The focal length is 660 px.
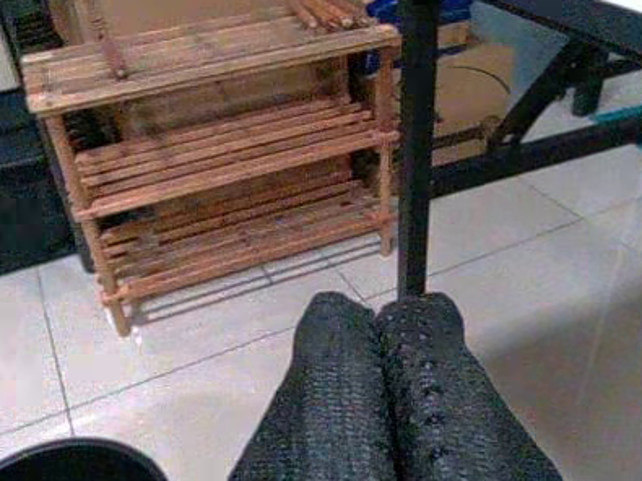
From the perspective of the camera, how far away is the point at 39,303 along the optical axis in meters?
1.26

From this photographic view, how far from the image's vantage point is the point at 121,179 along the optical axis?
1128mm

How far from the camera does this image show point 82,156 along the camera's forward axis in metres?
1.19

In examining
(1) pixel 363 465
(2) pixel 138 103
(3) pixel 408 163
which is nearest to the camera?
(1) pixel 363 465

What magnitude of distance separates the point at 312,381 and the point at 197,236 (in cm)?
125.1

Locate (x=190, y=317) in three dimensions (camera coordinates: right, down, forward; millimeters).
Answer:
(-237, 140, 1196)

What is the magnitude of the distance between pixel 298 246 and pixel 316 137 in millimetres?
203

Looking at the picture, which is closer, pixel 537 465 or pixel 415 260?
pixel 537 465

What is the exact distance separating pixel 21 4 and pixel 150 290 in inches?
20.23

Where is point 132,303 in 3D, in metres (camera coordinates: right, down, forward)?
(-0.355, 0.117, 1.238)

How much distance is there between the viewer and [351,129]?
121.9 centimetres

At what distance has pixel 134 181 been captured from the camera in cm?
112.3

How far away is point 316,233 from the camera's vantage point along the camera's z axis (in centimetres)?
125.0

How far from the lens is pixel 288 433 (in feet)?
0.22

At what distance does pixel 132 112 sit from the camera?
1218 millimetres

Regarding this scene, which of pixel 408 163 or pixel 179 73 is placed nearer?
pixel 408 163

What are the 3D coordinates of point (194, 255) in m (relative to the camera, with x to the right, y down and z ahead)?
(-0.239, 0.029, 1.244)

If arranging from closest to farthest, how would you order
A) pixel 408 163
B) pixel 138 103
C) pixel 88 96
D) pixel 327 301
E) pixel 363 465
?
1. pixel 363 465
2. pixel 327 301
3. pixel 408 163
4. pixel 88 96
5. pixel 138 103

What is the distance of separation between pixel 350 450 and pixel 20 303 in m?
1.34

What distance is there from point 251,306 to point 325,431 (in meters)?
1.16

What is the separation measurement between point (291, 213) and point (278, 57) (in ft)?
1.29

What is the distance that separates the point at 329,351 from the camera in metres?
0.08

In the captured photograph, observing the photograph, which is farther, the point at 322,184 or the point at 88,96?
the point at 322,184
